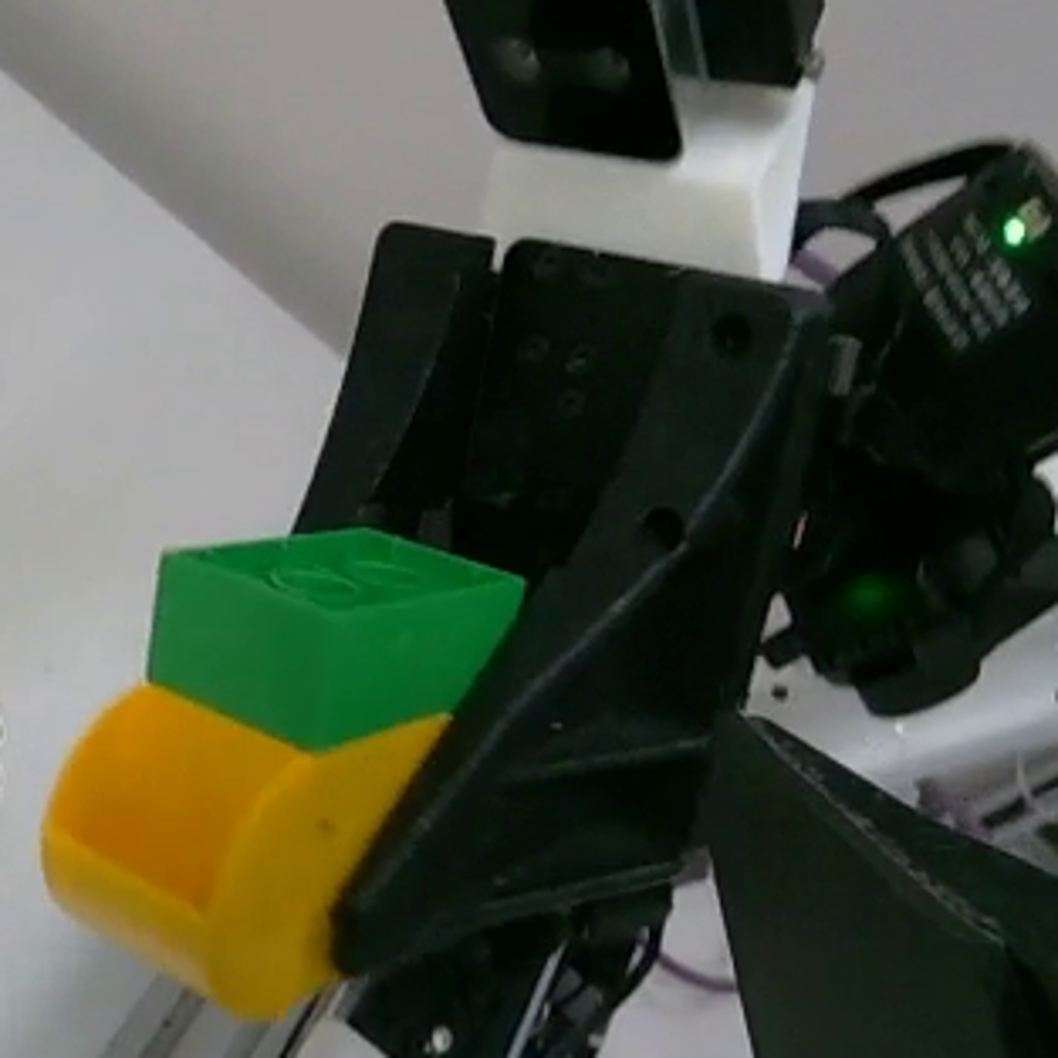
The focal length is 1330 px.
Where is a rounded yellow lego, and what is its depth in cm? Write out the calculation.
Pixel: (204, 843)
Edge pixels: (76, 750), (352, 869)
Size in pixels = √((352 - 76)² + (869 - 750)²) = 301 px
Real size ≈ 4.1 cm
Depth = focal length · real size / size in pixels = 1330 · 4.1 / 301 = 18.1 cm
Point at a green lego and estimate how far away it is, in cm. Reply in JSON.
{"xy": [332, 640], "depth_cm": 16.8}
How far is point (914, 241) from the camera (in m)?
0.276
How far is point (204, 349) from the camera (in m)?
0.746
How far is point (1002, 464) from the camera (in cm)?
28.4
